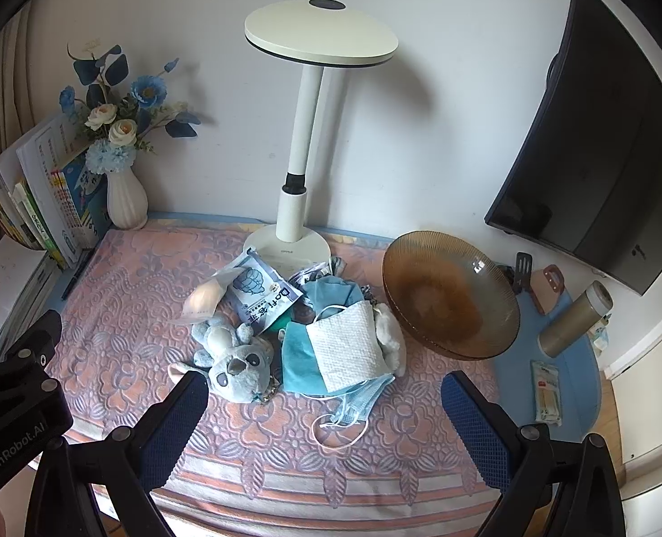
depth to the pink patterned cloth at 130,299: 36.6 centimeters.
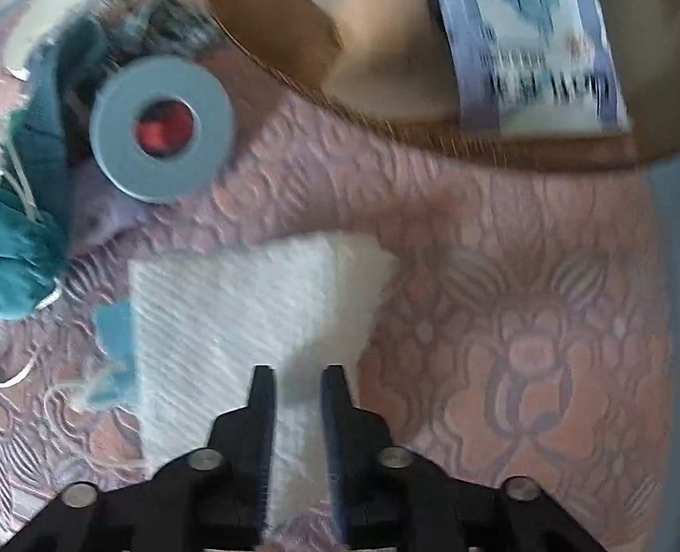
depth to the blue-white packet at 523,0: 14.6 centimeters.
